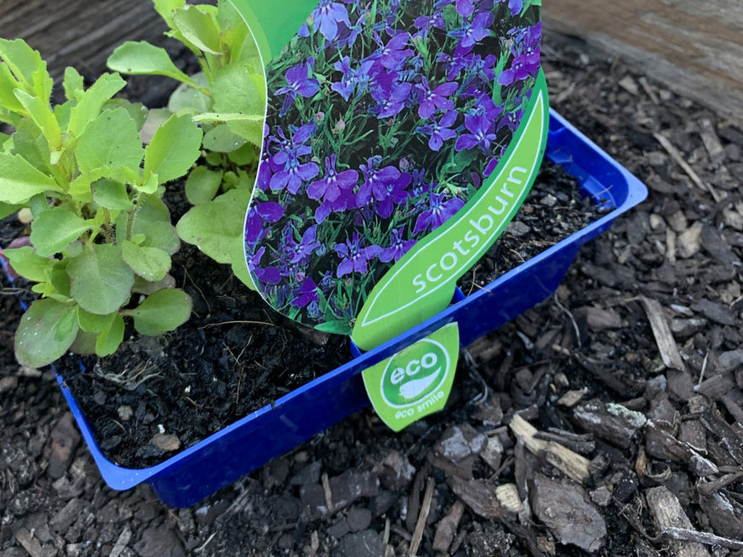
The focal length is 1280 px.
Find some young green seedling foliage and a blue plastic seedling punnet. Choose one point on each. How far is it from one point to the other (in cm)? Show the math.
Young green seedling foliage: pixel (206, 113), depth ≈ 27.0 cm
Blue plastic seedling punnet: pixel (347, 377), depth ≈ 28.6 cm
Offset across the image ≈ 6.6 cm
Depth offset = 28.6 − 27.0 = 1.6 cm
Straight-line distance = √(offset across the image² + depth offset²) = √(6.6² + 1.6²) = 6.8 cm
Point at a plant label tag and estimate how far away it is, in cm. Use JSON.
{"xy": [385, 74], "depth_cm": 25.7}
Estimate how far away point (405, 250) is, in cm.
28.0
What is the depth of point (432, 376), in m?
0.30
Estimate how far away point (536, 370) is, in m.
0.32
